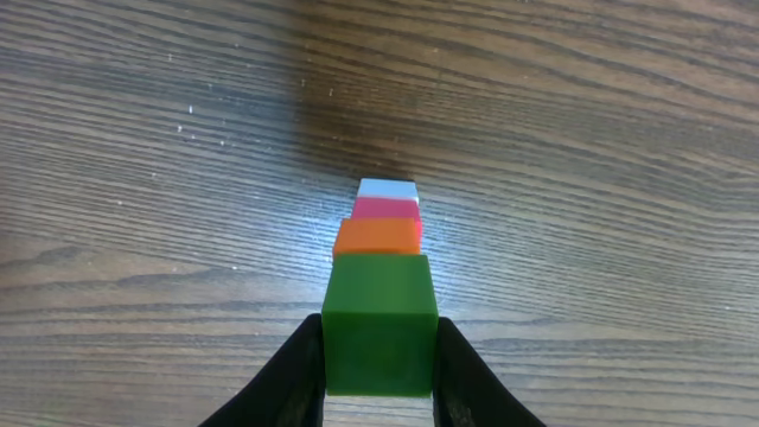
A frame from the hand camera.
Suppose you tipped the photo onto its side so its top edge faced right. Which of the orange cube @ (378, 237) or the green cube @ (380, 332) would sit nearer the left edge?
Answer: the green cube
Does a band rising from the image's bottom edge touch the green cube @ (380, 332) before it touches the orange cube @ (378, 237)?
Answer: yes
